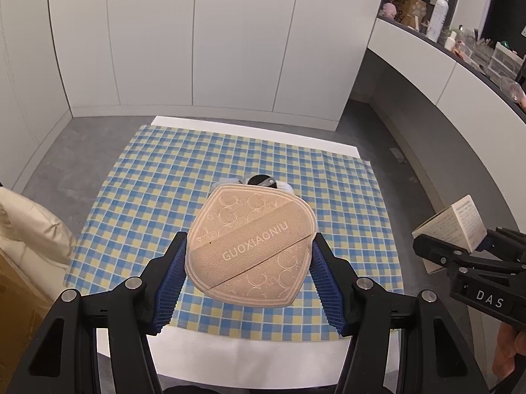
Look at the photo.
If the camera stays put, does the checkered cloth located at column 157, row 186 need to go right or left to end up horizontally centred?
(A) left
(B) right
B
For a robot that picked up the beige embossed pad marked GUOXIAONIU located at column 250, row 237, which way would it carry it to reach the checkered cloth located at column 157, row 186, left or right in the frame?
(A) right
(B) left
B
Would the gripper, opening to 2 centimeters, be wide enough for the beige embossed pad marked GUOXIAONIU located at column 250, row 237?
(A) Yes
(B) No
B
Okay, so there's the checkered cloth located at column 157, row 186. Is the beige embossed pad marked GUOXIAONIU located at column 250, row 237 farther from the camera than that, or closer?
(A) farther
(B) closer
B
